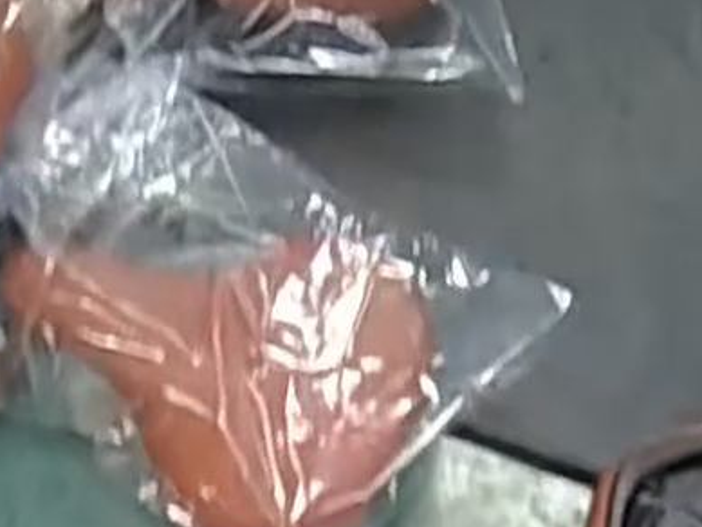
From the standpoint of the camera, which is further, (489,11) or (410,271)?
(489,11)

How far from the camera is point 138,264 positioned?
879 millimetres

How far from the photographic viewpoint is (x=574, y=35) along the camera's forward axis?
3.349 ft

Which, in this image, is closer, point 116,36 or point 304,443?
point 304,443

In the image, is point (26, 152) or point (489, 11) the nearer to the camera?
point (26, 152)

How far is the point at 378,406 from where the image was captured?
0.798m

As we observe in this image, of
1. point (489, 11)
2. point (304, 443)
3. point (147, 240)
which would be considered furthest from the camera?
point (489, 11)

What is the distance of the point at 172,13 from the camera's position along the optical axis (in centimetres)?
95.7

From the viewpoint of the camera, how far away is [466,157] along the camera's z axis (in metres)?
0.980

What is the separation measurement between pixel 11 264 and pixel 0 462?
0.128 meters

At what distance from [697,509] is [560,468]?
0.121 metres

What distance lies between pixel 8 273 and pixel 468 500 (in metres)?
0.305

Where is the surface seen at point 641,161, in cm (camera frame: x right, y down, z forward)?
(19.3, -6.8, 96.7)

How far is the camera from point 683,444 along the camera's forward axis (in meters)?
0.806

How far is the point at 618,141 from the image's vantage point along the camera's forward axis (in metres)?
0.975

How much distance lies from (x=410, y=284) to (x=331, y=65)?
0.702 feet

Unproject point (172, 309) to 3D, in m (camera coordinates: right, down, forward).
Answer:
(-0.106, 0.027, 0.867)

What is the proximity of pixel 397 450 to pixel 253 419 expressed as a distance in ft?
0.263

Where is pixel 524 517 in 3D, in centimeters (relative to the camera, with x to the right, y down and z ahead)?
(10.3, 15.0, 87.2)

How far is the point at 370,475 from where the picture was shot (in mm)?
792

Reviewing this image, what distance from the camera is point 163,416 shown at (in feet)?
2.587

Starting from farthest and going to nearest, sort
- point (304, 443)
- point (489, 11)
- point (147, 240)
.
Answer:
point (489, 11) → point (147, 240) → point (304, 443)

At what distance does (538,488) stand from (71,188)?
1.102 ft
